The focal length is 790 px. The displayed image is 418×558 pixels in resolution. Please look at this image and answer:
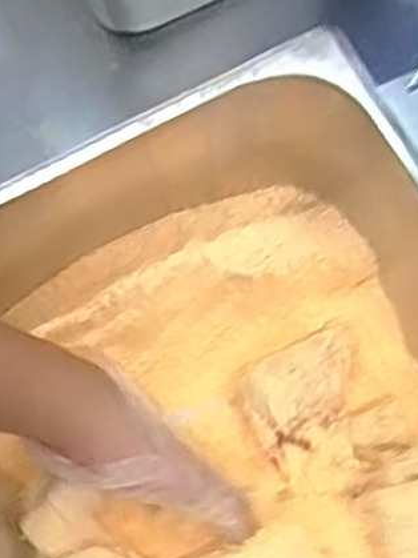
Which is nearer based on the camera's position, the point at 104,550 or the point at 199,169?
the point at 104,550

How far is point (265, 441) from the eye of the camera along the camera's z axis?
1.715ft

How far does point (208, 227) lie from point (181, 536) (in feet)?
0.690

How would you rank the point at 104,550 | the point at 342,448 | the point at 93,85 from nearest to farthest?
the point at 104,550 → the point at 342,448 → the point at 93,85

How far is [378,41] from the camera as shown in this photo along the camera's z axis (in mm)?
647

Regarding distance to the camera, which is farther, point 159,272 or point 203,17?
point 203,17

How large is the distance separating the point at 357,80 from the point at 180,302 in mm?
179

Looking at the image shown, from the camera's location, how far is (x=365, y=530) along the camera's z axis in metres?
0.474

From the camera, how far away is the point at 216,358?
0.561 m

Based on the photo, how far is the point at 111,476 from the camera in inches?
16.01

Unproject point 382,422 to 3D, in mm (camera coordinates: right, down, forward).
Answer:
(114, 95, 509)

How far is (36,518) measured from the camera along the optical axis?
0.457 meters

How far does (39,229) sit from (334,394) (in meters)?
0.224

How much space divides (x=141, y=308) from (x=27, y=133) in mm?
188

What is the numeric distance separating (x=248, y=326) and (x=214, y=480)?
0.147 metres

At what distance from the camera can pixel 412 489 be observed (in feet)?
1.475

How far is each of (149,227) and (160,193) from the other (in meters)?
0.023

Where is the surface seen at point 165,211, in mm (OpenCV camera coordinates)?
(-29, -44, 553)

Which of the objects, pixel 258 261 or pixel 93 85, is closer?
pixel 258 261

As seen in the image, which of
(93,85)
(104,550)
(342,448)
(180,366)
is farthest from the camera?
(93,85)

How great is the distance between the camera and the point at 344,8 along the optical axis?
66.1 centimetres

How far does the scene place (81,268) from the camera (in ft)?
1.799

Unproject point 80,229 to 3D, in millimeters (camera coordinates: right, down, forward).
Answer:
(-85, -31, 539)
